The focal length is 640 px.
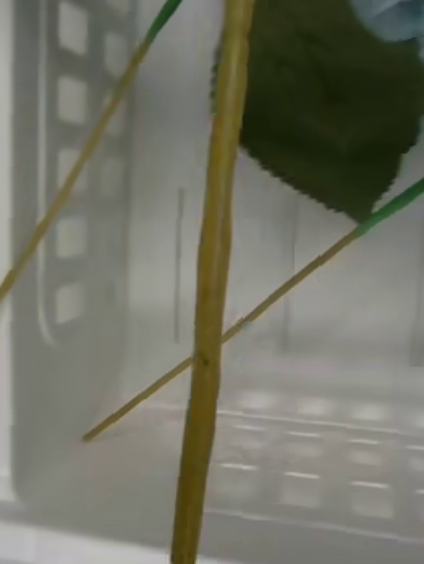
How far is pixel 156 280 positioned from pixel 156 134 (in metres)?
0.066

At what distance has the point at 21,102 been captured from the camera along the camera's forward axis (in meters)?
0.215

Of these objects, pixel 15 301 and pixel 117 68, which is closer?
pixel 15 301

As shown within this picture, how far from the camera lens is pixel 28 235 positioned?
0.226m

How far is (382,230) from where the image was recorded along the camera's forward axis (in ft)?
0.936

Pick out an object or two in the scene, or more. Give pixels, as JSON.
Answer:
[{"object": "thin tan flower stem", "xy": [214, 291]}]

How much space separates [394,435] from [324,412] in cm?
3.2

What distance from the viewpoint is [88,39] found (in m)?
0.256

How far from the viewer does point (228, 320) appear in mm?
298

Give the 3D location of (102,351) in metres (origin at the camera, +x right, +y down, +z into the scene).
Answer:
(-0.050, 0.032, 0.286)

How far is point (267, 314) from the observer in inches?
11.62

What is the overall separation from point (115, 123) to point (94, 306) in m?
0.081

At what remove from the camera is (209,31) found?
0.283 m

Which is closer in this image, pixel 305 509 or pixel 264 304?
pixel 305 509

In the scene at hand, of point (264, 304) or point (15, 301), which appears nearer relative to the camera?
point (15, 301)

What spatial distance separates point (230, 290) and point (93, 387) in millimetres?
77

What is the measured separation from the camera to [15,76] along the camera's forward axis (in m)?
0.210

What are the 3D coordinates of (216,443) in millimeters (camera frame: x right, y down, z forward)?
(2, 70, 273)
